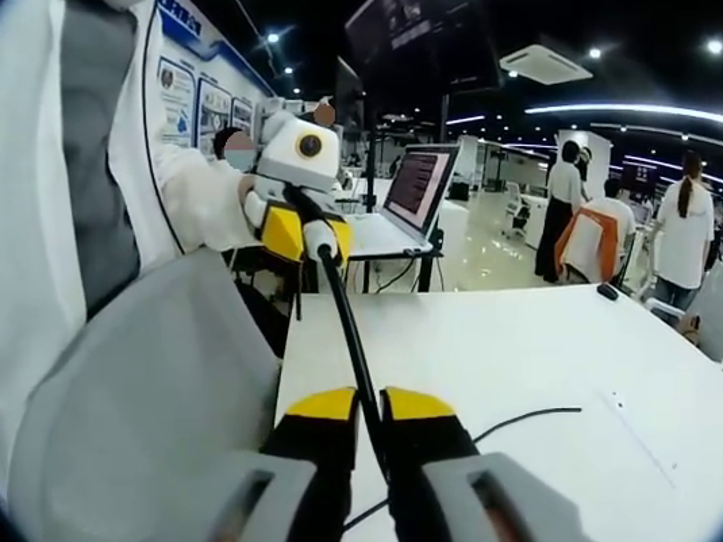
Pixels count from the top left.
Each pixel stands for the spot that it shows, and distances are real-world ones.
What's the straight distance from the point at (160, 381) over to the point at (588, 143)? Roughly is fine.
693 cm
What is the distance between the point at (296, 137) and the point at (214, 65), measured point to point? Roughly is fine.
300 cm
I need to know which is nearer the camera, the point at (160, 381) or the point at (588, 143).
the point at (160, 381)
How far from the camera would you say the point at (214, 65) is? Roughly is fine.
202 cm
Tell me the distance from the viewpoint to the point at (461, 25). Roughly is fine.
35 cm
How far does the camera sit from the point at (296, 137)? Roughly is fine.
24 cm
